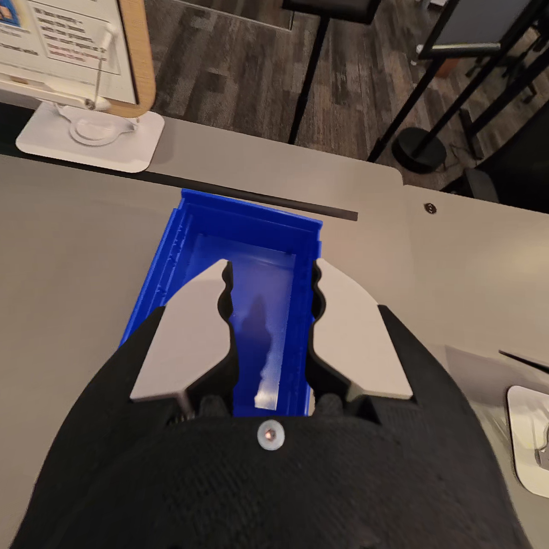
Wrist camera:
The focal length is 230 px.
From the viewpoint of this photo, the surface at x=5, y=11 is 25.4 cm away.
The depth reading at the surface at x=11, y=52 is 27.8 cm.
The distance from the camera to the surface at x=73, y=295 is 34.8 cm.
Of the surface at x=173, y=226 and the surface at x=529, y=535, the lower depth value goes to the surface at x=173, y=226.
